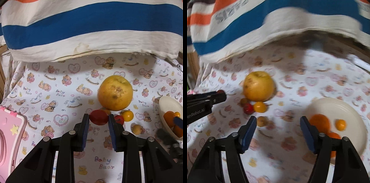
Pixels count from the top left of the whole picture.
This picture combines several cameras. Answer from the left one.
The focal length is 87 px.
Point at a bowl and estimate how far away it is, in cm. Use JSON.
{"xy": [168, 103], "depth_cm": 25.3}
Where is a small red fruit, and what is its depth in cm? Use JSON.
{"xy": [98, 117], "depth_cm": 11.8}
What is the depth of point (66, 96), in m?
0.234
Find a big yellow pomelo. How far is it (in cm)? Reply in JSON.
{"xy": [115, 93], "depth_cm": 17.6}
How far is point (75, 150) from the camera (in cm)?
6.2
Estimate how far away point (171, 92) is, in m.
0.272
